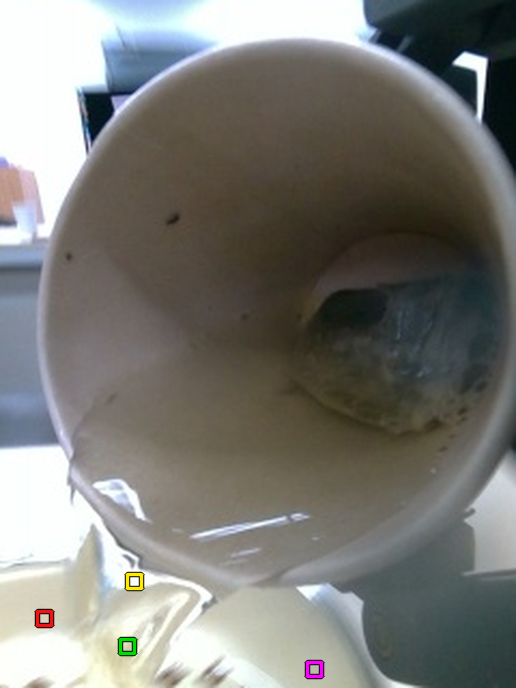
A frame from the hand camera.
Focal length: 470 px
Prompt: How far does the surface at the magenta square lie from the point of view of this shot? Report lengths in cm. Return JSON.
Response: {"answer_cm": 11.5}

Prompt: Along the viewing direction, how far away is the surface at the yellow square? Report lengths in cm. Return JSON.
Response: {"answer_cm": 13.8}

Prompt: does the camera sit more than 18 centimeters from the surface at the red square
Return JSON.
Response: {"answer": false}

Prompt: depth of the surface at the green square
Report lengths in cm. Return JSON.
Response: {"answer_cm": 13.4}

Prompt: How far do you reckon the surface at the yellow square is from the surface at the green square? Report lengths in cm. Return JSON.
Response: {"answer_cm": 1.9}

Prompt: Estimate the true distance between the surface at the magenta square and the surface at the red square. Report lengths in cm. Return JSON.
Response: {"answer_cm": 8.2}

